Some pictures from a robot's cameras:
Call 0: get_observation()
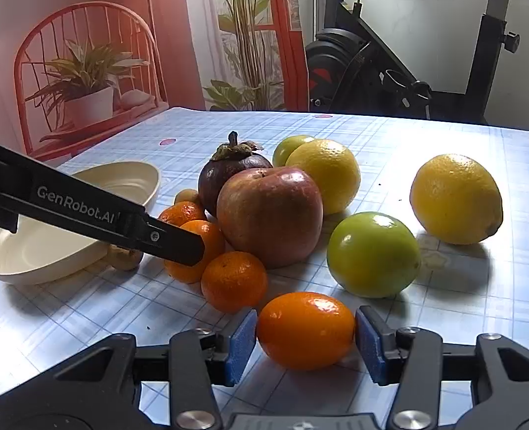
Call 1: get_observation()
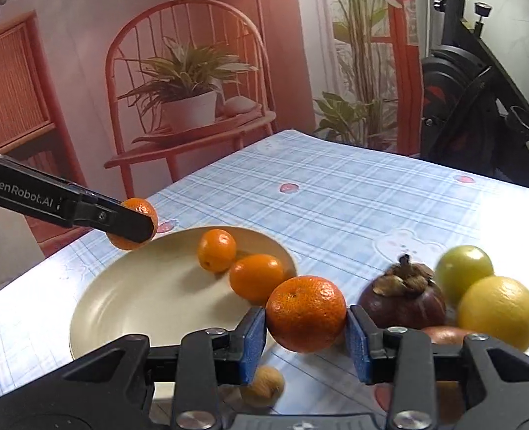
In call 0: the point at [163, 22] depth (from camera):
35.7 in
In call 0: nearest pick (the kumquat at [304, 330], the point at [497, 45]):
the kumquat at [304, 330]
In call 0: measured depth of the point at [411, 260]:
6.8 in
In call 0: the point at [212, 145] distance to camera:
18.4 in
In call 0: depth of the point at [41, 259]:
11.5 in
